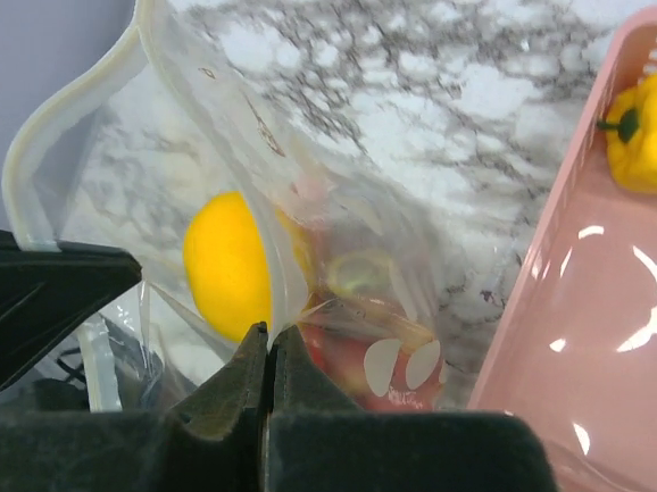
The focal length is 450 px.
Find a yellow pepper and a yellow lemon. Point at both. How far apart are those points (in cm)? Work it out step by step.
Yellow pepper: pixel (630, 124), depth ≈ 27.0 cm
Yellow lemon: pixel (223, 256), depth ≈ 20.6 cm
Offset in the image plane ≈ 25.3 cm
Depth offset = 27.0 - 20.6 = 6.4 cm
Total distance = sqrt(offset in the image plane^2 + depth offset^2) = sqrt(25.3^2 + 6.4^2) = 26.1 cm
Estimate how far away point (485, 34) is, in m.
0.358
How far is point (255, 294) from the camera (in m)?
0.203
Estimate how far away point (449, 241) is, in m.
0.361
